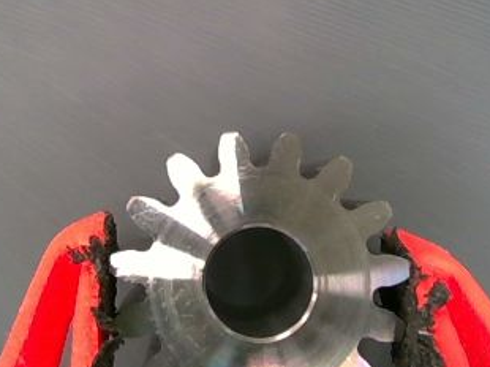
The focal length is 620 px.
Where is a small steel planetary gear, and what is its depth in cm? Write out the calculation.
Location: (258, 301)
Edge pixels: (117, 253), (395, 319)
Apparent size = √((395 − 117)² + (319 − 253)²) = 286 px
True size ≈ 3.9 cm
Depth = focal length × true size / apparent size = 620 × 3.9 / 286 = 8.5 cm
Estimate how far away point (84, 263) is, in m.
0.084
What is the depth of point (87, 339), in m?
0.074
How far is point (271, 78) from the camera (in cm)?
12.5
